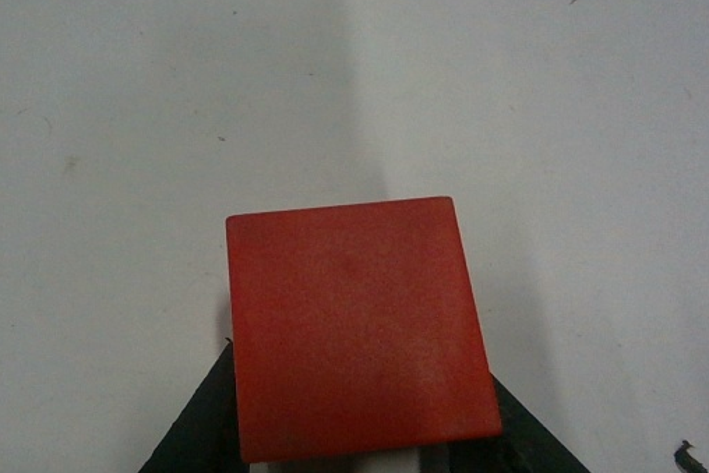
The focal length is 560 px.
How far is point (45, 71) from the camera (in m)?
0.136
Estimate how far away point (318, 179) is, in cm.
12.7
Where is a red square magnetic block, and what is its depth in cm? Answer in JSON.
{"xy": [360, 356], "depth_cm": 7.6}
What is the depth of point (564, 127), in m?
0.133
